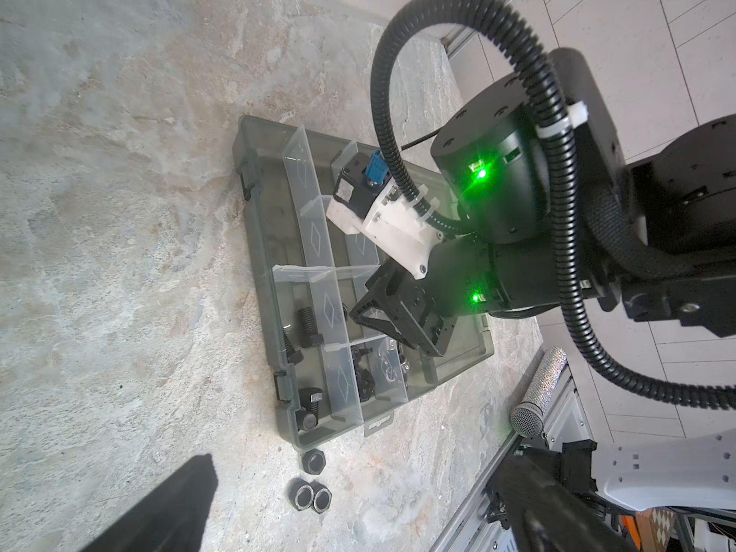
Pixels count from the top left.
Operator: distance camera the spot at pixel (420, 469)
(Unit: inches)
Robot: Estimated at 16 in.
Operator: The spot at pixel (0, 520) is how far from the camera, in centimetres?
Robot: 18 cm or so.
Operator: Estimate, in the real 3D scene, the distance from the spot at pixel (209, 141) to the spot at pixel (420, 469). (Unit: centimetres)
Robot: 44 cm
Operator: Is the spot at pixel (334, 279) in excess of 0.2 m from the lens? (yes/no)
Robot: yes
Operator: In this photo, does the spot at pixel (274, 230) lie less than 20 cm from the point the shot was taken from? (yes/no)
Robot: no
